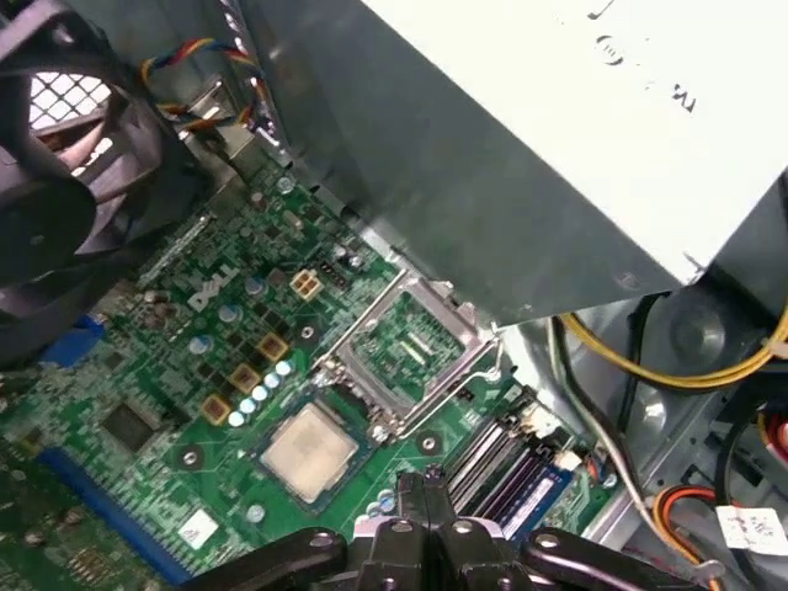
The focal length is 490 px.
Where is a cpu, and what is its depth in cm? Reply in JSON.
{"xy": [310, 447], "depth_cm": 21.1}
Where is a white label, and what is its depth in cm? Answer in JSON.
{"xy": [553, 149], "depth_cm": 9.1}
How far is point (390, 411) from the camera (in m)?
0.217
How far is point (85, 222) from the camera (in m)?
0.137
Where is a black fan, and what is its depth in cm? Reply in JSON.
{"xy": [73, 160], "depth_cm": 13.3}
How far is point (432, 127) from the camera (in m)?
0.113
